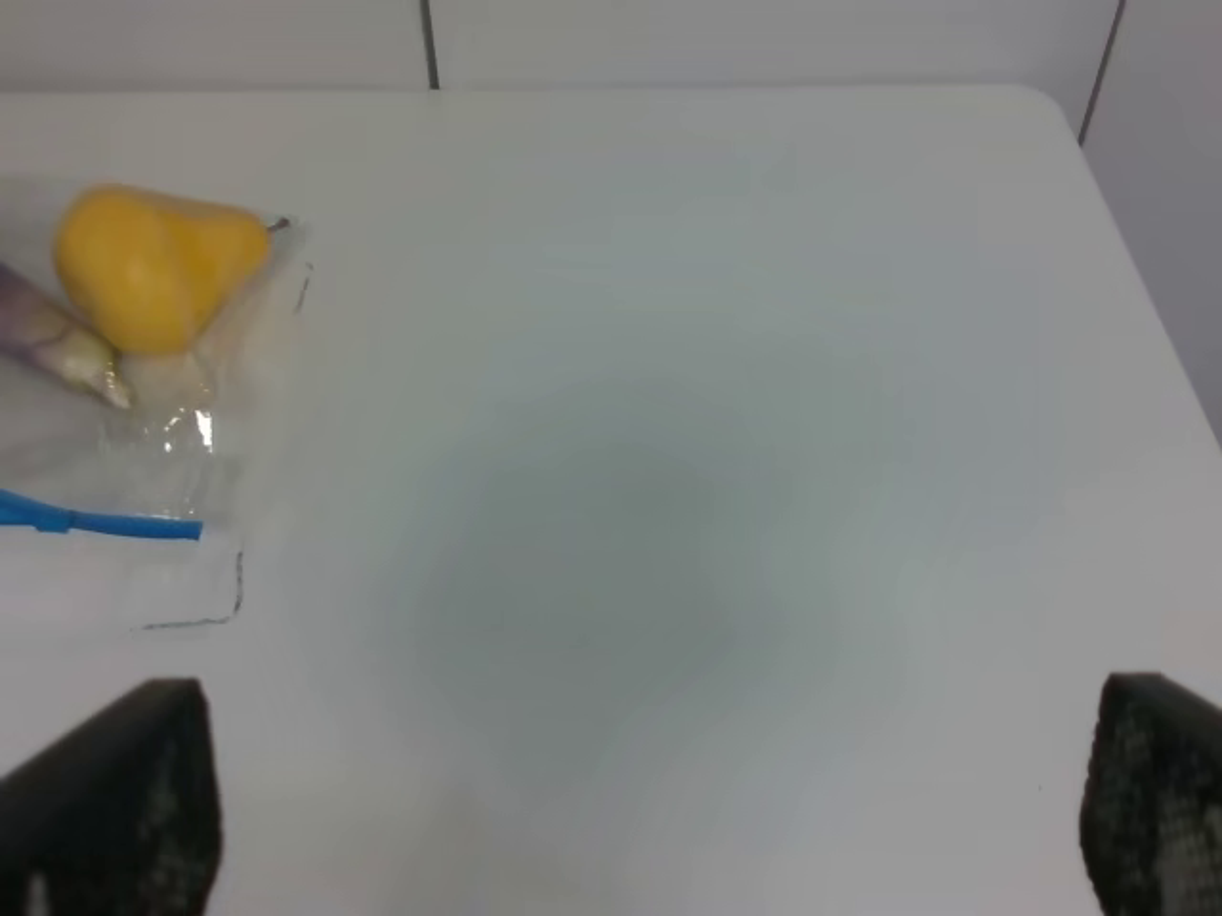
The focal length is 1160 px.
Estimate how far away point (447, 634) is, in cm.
44.3
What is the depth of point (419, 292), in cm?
57.2
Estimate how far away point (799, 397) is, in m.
0.530
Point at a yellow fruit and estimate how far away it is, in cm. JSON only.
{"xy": [149, 262], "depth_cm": 49.9}
